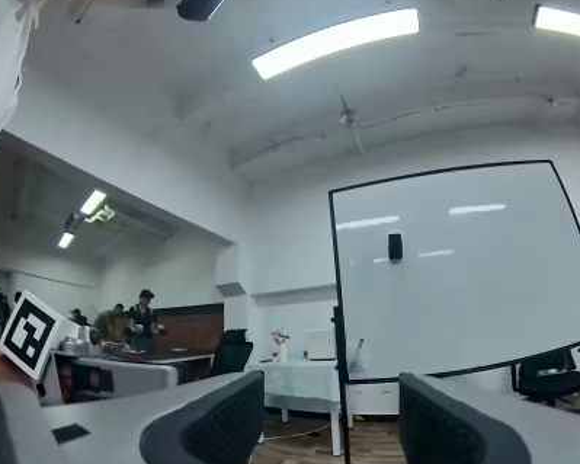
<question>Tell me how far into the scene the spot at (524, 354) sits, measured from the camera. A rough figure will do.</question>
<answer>479 millimeters</answer>
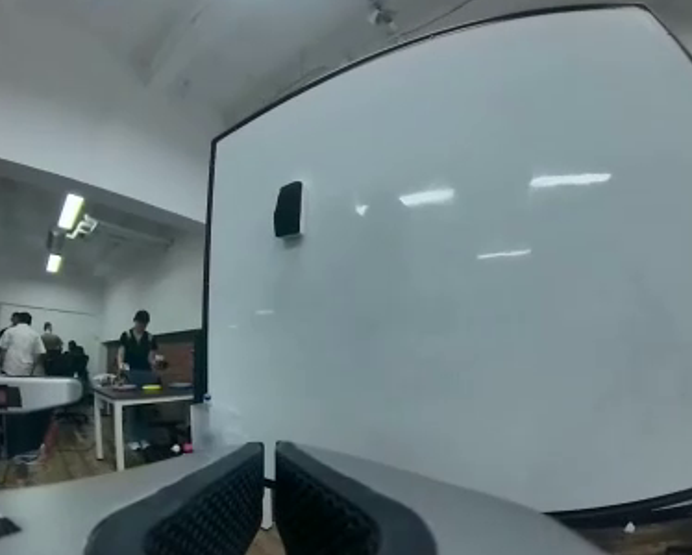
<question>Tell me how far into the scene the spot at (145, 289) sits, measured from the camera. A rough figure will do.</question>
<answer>3724 millimeters</answer>
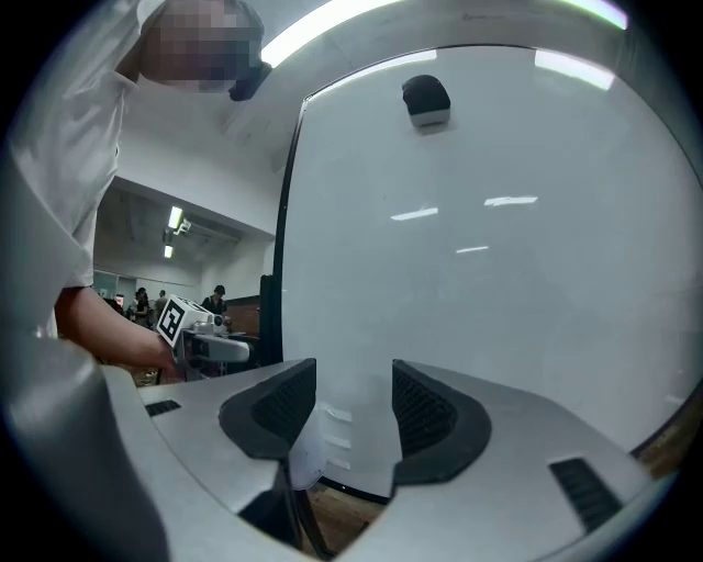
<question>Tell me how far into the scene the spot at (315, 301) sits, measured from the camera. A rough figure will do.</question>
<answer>188 millimeters</answer>
